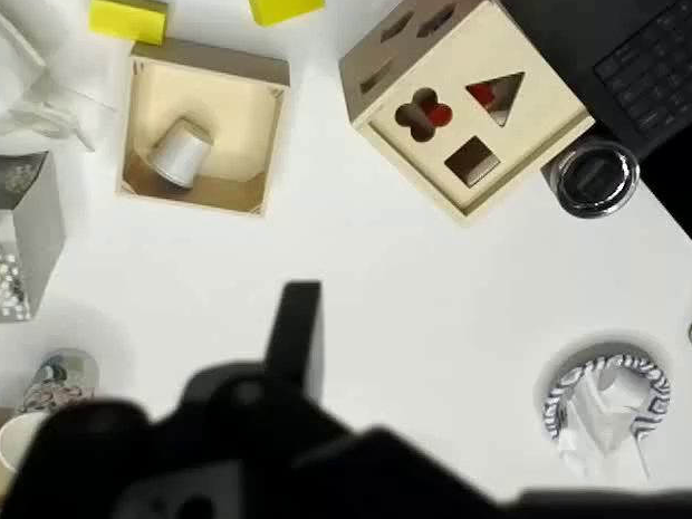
can see the shallow wooden tray: True.
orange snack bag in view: False.
